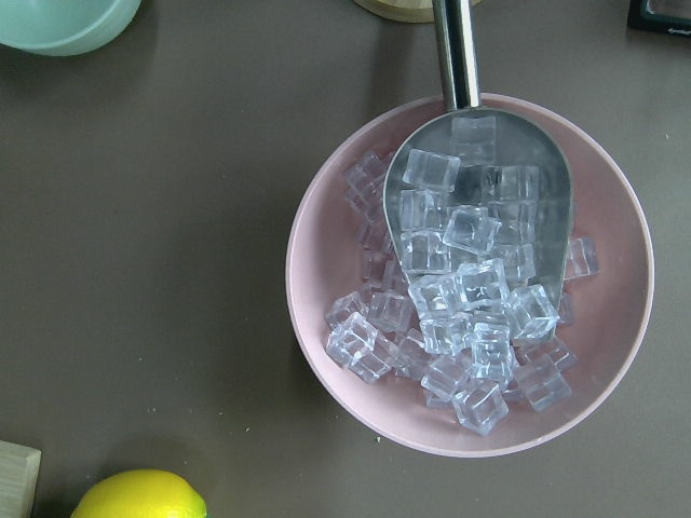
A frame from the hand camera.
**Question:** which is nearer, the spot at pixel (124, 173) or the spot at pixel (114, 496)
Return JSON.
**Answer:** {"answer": "spot at pixel (114, 496)"}

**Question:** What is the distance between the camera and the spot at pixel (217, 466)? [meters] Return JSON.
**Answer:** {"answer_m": 0.379}

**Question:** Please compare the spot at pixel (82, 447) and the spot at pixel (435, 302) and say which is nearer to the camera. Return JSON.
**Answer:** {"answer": "spot at pixel (435, 302)"}

